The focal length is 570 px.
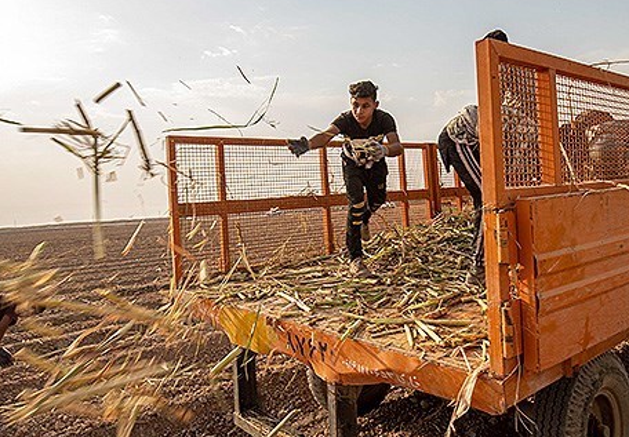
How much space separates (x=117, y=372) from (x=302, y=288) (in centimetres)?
125

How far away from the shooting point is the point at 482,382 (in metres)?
2.26

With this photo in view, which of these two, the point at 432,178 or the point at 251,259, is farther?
the point at 432,178

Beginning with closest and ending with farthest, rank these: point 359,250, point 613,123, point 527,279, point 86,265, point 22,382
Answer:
point 527,279 < point 613,123 < point 359,250 < point 22,382 < point 86,265

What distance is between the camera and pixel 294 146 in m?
4.62

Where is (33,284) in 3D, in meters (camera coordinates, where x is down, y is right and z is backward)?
(0.34, -1.44, -2.94)

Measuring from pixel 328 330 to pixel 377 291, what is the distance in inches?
31.6

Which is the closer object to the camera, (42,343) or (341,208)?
(341,208)

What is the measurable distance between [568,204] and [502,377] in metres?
0.82

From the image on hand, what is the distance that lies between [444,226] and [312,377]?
2131 mm

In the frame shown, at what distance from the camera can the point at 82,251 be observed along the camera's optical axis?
21.4 metres

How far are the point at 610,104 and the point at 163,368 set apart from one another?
293 centimetres

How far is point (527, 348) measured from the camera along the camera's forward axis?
2274 mm

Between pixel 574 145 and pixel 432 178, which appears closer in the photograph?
pixel 574 145

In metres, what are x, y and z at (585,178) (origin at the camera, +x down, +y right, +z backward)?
(-0.22, 1.47, -3.05)

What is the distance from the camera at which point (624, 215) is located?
9.38 feet

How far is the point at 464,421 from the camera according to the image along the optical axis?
413 centimetres

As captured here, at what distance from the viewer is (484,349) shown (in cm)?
244

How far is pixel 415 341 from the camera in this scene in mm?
2677

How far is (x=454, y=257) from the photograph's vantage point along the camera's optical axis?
4.42 m

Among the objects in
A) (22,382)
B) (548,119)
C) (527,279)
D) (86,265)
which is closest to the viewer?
(527,279)

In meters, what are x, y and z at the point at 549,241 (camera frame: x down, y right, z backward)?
(0.09, 0.97, -2.34)

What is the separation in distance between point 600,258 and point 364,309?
1250mm
